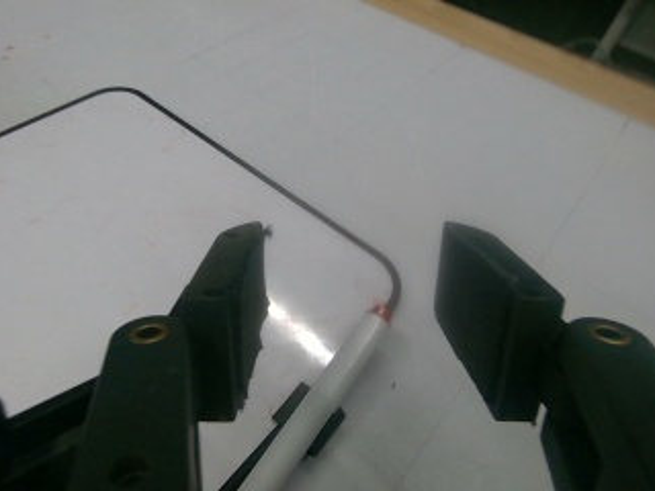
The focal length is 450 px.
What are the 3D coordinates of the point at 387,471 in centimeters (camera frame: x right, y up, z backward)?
(1.9, -7.3, -14.3)

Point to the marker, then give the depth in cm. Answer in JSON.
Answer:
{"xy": [334, 383], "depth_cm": 15.3}

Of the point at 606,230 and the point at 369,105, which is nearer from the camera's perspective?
the point at 606,230

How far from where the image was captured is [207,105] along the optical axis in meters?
0.254

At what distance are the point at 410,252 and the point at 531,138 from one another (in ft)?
0.405

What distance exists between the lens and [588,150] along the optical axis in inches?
10.29

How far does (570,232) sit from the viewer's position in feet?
0.716

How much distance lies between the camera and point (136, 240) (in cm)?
18.6

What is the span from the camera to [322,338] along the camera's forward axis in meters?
0.166

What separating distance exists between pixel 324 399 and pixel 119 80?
22.5cm

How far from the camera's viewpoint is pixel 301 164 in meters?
0.230

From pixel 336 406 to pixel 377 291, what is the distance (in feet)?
0.167

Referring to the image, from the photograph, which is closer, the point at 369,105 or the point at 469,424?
the point at 469,424

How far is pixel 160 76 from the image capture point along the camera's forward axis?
268mm

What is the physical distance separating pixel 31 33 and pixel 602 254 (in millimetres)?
362

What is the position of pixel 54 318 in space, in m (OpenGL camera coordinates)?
(-0.101, -0.027, -0.161)

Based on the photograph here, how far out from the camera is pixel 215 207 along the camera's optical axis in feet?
0.663

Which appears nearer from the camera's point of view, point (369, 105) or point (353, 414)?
point (353, 414)
